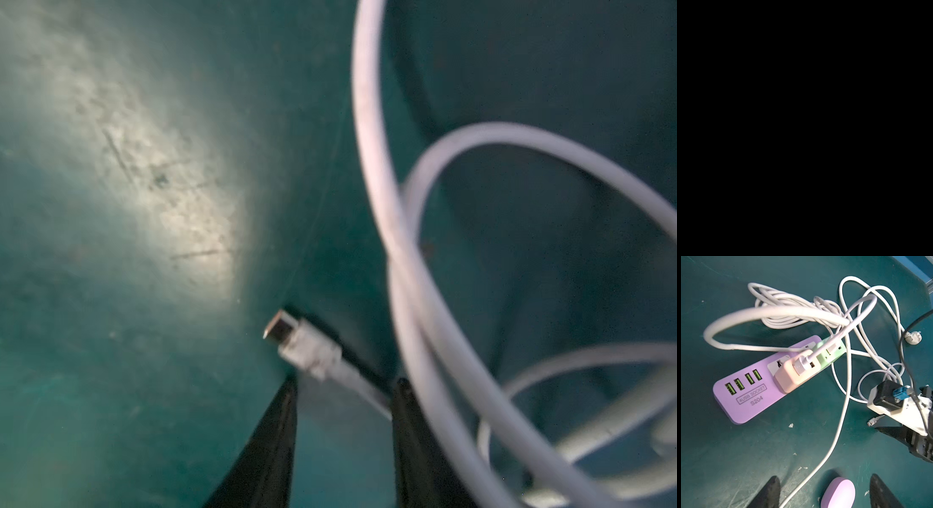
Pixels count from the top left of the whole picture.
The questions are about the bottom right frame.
- Project the fingertip-to-peach charger near (791, 377) vector onto the approach axis: how long is it in cm?
= 7.7
- Determine the lateral and vertical displacement of the end effector required to align it with the purple case near (838, 497) in the gripper's frame. Answer in cm. Positive means left and up.
= (-2.0, -13.5)
- which direction should the robot hand go, and how much, to face the purple power strip near (752, 396) straight on
Answer in cm. Positive means left and up.
= (+7.9, +1.0)
- How far past the fingertips, in the pointing direction, is the purple case near (838, 497) in cm?
= 6.8
- need to line up on the peach charger near (791, 377), how much each way
Answer in cm. Count left and up as positive.
= (+3.3, +3.3)
- Would moving the gripper 15 cm in its pointing direction leave it still before the purple power strip near (752, 396)?
= No.
